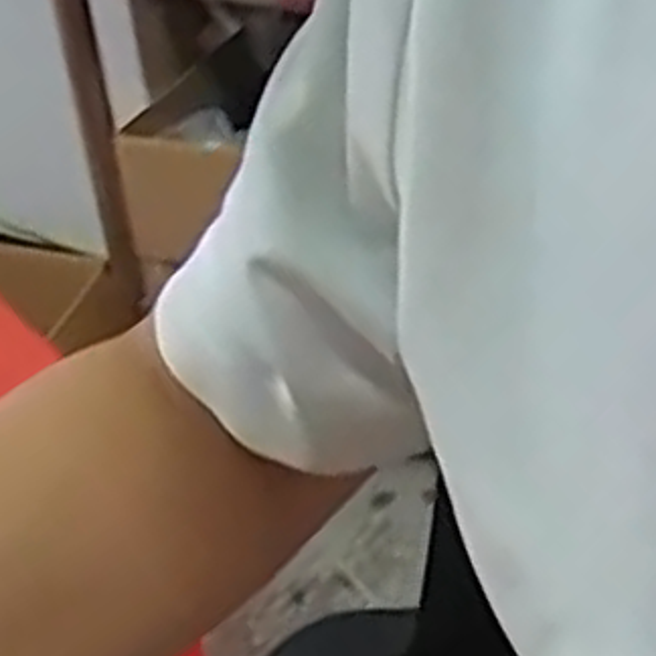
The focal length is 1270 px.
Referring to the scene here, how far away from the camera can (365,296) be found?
0.29 m

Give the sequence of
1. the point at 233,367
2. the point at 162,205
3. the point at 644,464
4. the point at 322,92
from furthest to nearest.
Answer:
the point at 162,205 > the point at 233,367 > the point at 322,92 > the point at 644,464

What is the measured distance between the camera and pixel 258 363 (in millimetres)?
323

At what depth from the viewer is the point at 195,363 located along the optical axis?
1.100ft

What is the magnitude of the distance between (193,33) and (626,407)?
127.9cm

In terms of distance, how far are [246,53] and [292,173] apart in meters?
1.07

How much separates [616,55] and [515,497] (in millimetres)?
83

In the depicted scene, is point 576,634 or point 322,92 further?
point 322,92

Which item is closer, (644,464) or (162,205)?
(644,464)

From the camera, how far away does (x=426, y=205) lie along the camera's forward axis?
231 mm

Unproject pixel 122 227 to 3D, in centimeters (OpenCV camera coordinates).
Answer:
(-22.1, -10.8, 136.4)

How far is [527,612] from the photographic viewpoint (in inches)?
9.44

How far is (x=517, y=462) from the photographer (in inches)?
9.27

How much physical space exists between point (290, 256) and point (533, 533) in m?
0.10

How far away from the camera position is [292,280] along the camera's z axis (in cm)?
30.0

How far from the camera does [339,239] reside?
28.8 centimetres

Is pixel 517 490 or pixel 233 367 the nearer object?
pixel 517 490

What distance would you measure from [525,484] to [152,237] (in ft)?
3.51

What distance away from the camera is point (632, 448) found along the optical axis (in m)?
0.22

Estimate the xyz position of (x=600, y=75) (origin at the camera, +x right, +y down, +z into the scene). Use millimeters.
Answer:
(46, -42, 210)

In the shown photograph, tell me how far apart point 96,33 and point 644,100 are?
44.65 inches

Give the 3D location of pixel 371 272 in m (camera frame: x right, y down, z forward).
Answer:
(0.010, -0.013, 0.291)

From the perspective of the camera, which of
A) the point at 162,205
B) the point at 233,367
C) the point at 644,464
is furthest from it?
the point at 162,205
